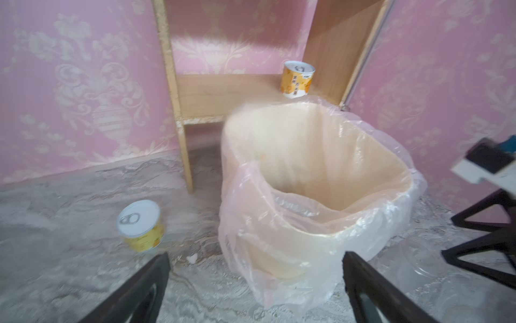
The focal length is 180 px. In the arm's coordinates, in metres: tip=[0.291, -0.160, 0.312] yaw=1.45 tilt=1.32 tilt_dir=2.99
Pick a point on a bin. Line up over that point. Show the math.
Bin: pixel (307, 232)
Spot straight below the gripper: below the image
Gap right in the image ~ 0.048 m
Gap up in the image ~ 0.037 m
Image right, in the arm's axes = (cos(yaw), sin(yaw)) = (cos(1.45), sin(1.45)) = (0.121, 0.993)
Image up, in the arm's axes = (-sin(yaw), cos(yaw)) = (-0.993, 0.121)
Move = gap right * image right + gap up * image up = 0.048 * (0.121, 0.993) + 0.037 * (-0.993, 0.121) = (-0.031, 0.052) m
New position = tip + move = (0.291, -0.160) + (-0.031, 0.052) = (0.260, -0.108) m
Length of the move = sqrt((-0.031)**2 + 0.052**2) = 0.061 m
Lined up before moving (within 0.02 m)? 0.061 >= 0.02, so no
